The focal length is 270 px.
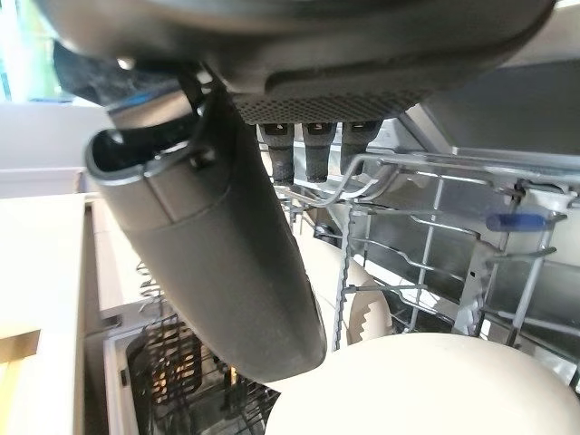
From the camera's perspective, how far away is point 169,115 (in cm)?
5.2

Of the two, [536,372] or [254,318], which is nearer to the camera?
[254,318]

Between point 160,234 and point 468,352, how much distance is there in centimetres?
18.6

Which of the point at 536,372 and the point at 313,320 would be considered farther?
the point at 536,372

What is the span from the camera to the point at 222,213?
6.0 cm

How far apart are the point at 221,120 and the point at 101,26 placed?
0.89 inches

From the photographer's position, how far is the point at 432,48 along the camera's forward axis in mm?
49

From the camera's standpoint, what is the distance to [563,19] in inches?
5.36

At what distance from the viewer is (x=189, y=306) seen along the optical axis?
2.91 inches

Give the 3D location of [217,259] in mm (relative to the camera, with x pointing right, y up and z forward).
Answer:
(-17, -8, 66)

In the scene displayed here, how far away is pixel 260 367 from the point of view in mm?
93

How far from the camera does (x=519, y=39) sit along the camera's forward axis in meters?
0.05

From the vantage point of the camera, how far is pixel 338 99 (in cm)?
6.8

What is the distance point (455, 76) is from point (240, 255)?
2.34 inches

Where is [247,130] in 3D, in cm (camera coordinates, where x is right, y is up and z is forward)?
(-1.0, 2.4, 6.6)

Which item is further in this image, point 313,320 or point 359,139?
point 359,139

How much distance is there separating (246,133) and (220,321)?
5.1 cm
